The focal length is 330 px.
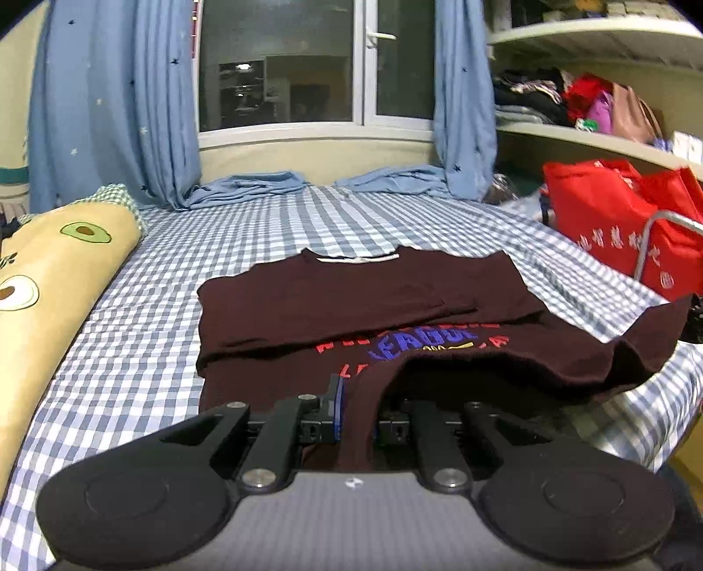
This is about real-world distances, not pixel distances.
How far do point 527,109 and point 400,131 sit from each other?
0.614 meters

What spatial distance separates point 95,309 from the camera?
474 mm

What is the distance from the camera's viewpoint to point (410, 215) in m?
0.980

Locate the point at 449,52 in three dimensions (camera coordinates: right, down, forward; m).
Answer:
(0.423, -1.111, 1.060)

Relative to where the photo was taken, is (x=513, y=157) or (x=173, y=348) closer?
(x=173, y=348)

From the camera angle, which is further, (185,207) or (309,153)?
(309,153)

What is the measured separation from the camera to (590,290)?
0.566 meters

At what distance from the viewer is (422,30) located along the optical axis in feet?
3.909

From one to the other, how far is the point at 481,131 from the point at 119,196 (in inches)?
54.07

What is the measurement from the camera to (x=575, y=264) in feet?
2.221

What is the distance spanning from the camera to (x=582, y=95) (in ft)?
2.650

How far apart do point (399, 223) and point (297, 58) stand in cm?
105.7

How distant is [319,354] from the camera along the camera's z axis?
14.73 inches

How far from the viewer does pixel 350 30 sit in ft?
3.819

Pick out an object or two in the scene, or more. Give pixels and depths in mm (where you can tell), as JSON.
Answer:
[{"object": "yellow avocado-print bolster", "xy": [57, 272]}, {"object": "maroon T-shirt", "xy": [360, 303], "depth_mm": 478}, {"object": "red bag", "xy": [615, 229], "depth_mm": 588}, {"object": "blue checked bed", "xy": [273, 229], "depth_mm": 837}]

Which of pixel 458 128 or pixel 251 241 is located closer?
pixel 251 241

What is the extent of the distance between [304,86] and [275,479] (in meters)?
1.633

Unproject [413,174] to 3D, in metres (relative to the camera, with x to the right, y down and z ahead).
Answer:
(0.269, -0.585, 1.352)
